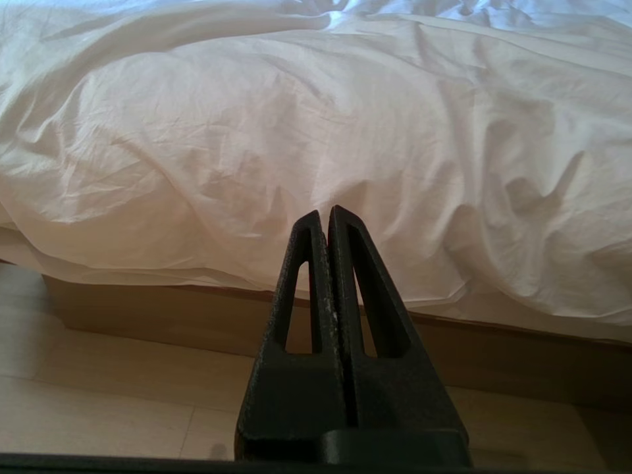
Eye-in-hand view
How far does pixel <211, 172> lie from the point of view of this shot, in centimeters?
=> 50.3 cm
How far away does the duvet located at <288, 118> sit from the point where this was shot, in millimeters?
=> 525 mm
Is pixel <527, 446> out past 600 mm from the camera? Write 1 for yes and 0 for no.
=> 1
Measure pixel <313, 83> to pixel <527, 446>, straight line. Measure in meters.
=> 0.808 m
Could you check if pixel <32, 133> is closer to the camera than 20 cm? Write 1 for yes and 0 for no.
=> 0
